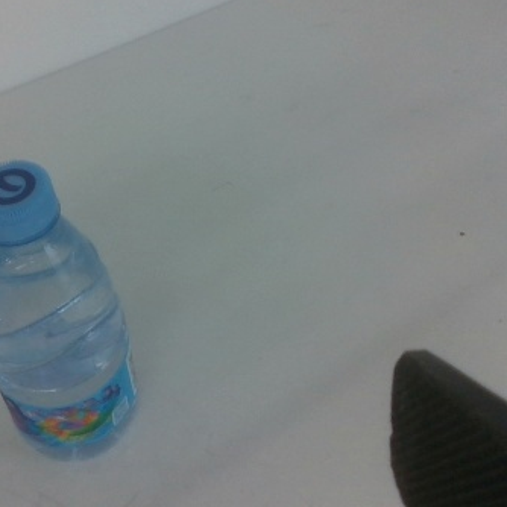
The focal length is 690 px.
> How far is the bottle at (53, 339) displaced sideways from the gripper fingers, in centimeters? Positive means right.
-5.0
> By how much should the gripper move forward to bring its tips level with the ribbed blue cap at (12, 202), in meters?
0.134
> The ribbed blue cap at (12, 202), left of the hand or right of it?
left
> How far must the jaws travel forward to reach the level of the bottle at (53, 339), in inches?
5.7
